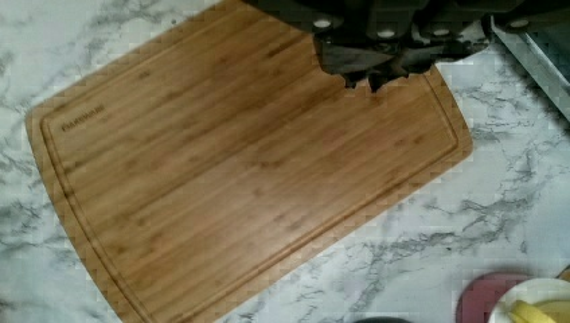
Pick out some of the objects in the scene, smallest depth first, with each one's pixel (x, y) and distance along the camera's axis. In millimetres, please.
- white bowl: [531, 291], 364 mm
- dark red round object: [477, 302], 395 mm
- wooden cutting board: [190, 172], 434 mm

